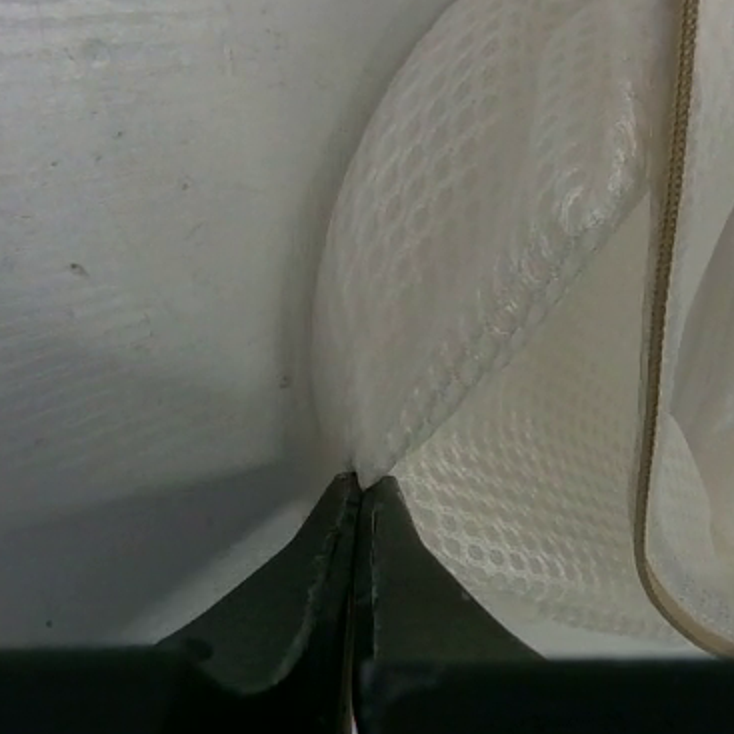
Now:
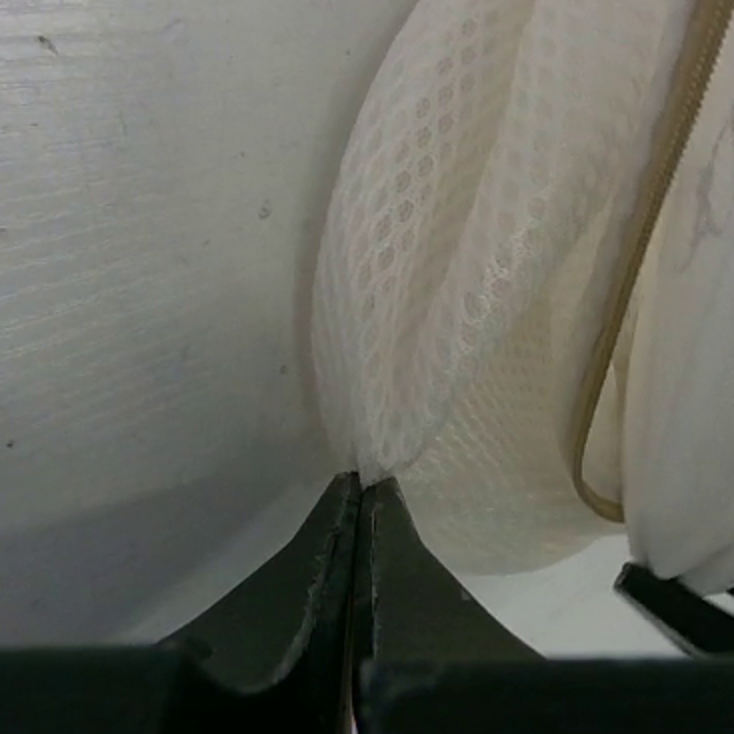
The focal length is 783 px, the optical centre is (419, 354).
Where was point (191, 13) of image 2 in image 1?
[213, 217]
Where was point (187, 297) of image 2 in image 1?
[212, 471]
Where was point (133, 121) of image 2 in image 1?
[159, 324]
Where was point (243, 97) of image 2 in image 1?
[263, 283]
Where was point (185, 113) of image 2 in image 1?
[208, 308]
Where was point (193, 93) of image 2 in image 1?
[215, 289]
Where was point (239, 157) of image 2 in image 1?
[260, 338]
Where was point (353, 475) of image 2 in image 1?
on the gripper
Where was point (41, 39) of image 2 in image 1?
[73, 267]
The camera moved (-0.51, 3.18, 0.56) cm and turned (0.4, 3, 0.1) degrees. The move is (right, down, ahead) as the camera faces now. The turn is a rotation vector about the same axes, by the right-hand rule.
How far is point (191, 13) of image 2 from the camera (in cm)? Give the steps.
In image 1: (213, 217)
Lens distortion: small
Without the rotation = (213, 217) rotated by (-0.4, -3, -0.1) degrees = (169, 221)
Shift in y = 221 - 13 = 208 px
Pixels from centre = 221 - 354 = -133 px
Depth = (focal length · move down - pixels from centre · move ahead) / shift = (783 · 3.18 - (-133) · 0.56) / 208 = (2489.94 - (-74.48)) / 208 = 2564.42 / 208 = 12.3 cm
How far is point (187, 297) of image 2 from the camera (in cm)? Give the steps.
In image 1: (212, 471)
Lens distortion: small
Without the rotation = (212, 471) rotated by (-0.4, -3, -0.1) degrees = (167, 479)
Shift in y = 479 - 297 = 182 px
Pixels from centre = 479 - 354 = 125 px
Depth = (focal length · move down - pixels from centre · move ahead) / shift = (783 · 3.18 - 125 · 0.56) / 182 = (2489.94 - 70) / 182 = 2419.94 / 182 = 13.3 cm
